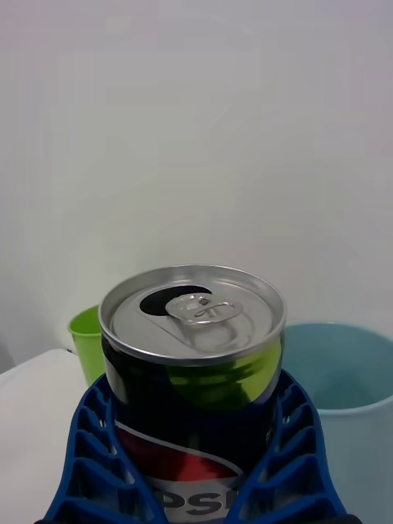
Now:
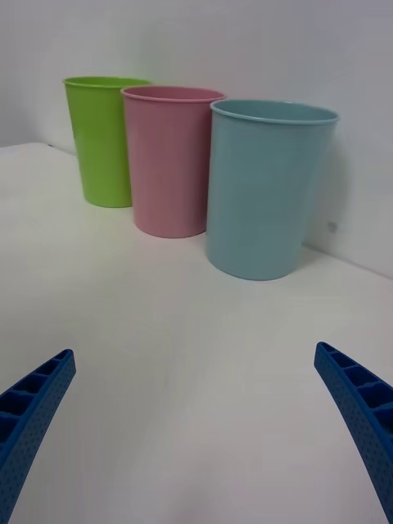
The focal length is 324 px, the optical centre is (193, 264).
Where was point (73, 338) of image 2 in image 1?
out of view
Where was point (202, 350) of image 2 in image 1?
out of view
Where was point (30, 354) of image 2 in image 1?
out of view
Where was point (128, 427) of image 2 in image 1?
out of view
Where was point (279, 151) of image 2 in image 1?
[349, 444]
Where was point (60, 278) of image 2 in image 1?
out of view
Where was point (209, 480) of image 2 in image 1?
out of view
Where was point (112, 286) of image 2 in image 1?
out of view
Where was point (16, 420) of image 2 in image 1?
on the gripper
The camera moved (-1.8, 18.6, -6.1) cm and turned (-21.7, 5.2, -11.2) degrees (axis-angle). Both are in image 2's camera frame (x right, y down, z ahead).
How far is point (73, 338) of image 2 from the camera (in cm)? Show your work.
Same point in image 1: out of view, so can't triangulate
Depth by eye ~ 36.8 cm
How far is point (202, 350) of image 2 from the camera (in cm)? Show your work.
Same point in image 1: out of view, so can't triangulate
Depth by eye ~ 36.4 cm
